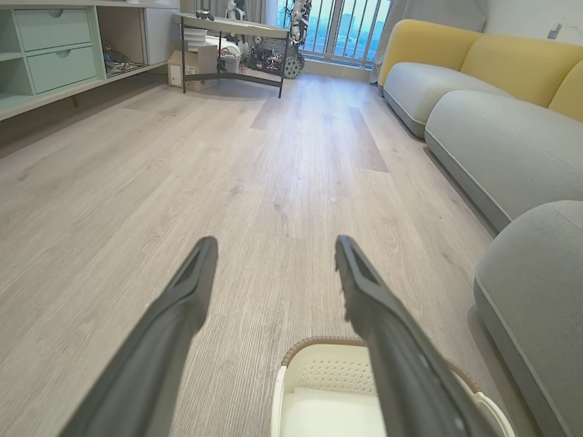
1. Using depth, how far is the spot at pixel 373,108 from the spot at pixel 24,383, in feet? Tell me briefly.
Just about 8.3 feet.
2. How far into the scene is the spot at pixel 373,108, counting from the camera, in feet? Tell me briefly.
Looks like 7.9 feet.
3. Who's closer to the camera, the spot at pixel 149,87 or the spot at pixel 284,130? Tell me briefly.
That's the spot at pixel 284,130.
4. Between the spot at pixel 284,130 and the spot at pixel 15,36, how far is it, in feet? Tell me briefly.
Best guess: 3.9 feet.
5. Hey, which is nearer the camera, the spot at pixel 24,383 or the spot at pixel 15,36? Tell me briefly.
The spot at pixel 24,383.
